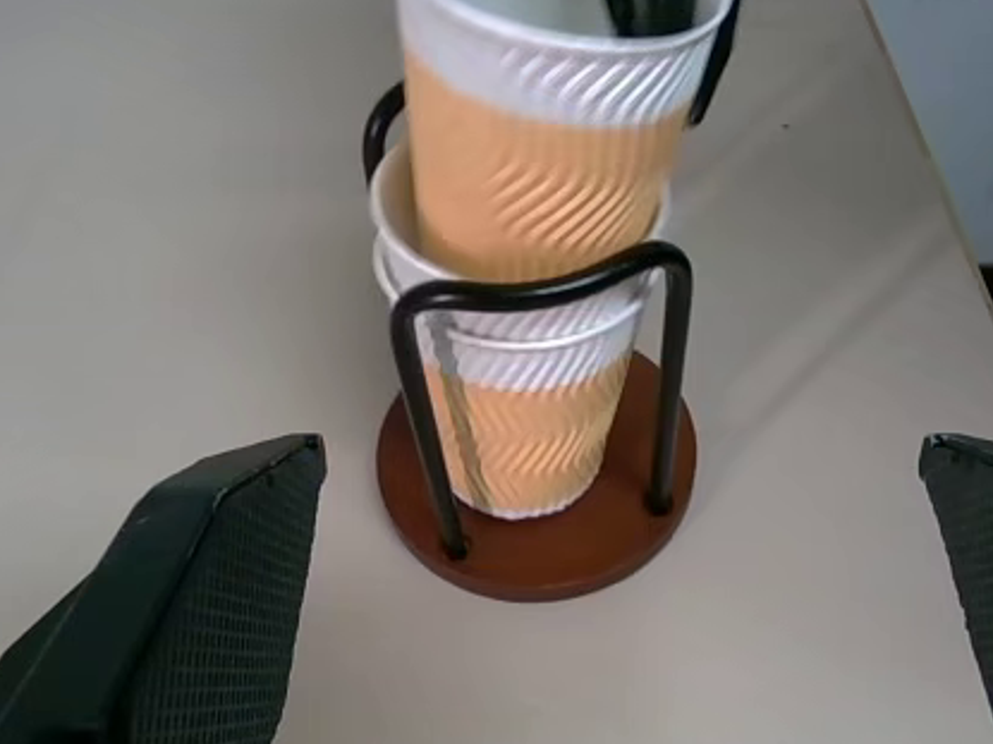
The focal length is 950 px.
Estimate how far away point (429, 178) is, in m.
0.208
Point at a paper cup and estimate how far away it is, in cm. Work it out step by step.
Pixel: (544, 116)
Endpoints: (408, 87), (708, 54)
Size in pixels = sqrt((708 - 408)^2 + (87 - 54)^2) = 302 px
Physical size: about 6.0 cm
Depth = focal length * physical size / size in pixels = 950 * 6.0 / 302 = 18.9 cm
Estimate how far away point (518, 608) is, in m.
0.283
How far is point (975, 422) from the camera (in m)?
0.312
